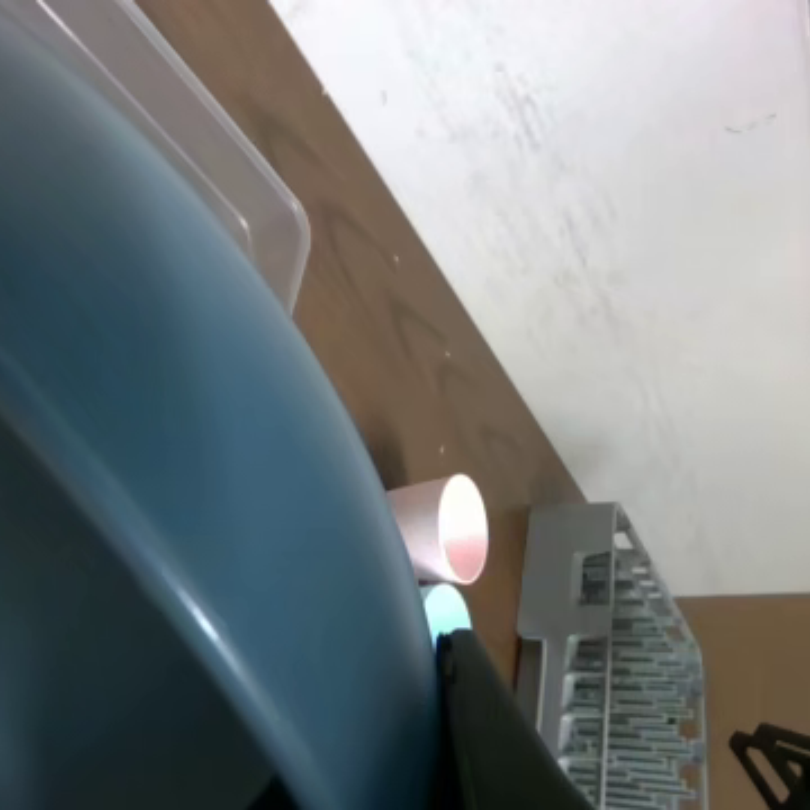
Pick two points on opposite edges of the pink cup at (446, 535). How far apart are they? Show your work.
Actual size ≈ 7.7 cm
Edge pixels: (429, 481), (463, 584)
Size in the image = √((463 − 429)² + (584 − 481)²) = 108 px
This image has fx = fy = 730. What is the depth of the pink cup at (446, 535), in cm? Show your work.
Depth = focal length × actual size / size in the image = 730 × 7.7 / 108 = 52.0 cm
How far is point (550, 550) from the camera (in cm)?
82.5
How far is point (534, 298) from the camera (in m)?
0.759
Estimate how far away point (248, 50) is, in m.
0.520
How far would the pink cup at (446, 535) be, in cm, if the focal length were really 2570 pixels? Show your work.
Depth = focal length × actual size / size in the image = 2570 × 7.7 / 108 = 183.2 cm
